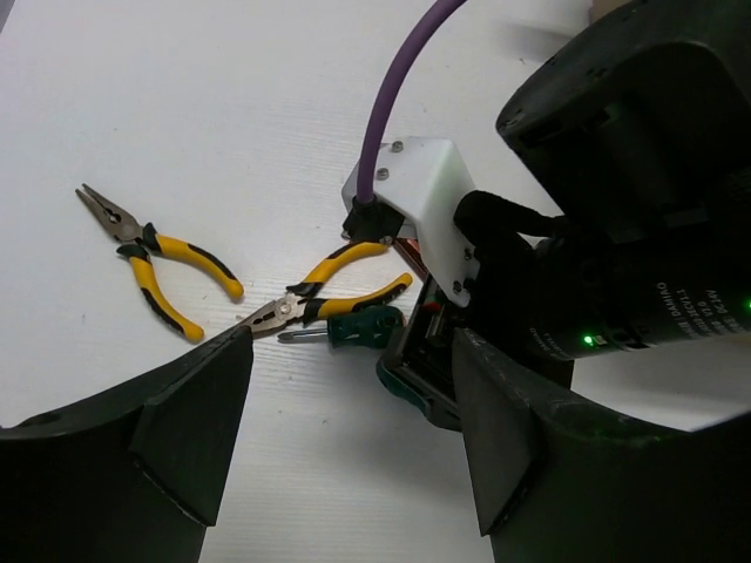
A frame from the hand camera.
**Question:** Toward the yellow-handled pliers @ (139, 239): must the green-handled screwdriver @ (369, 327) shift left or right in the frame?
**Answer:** Left.

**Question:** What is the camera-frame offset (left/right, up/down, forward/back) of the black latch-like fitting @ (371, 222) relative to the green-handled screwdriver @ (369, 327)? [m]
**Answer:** Right by 0.000 metres, up by 0.060 metres, back by 0.144 metres.

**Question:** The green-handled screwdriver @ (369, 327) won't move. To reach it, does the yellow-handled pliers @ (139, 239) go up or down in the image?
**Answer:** Down.

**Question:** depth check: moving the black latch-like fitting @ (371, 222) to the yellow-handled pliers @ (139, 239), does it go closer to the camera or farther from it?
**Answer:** Farther.

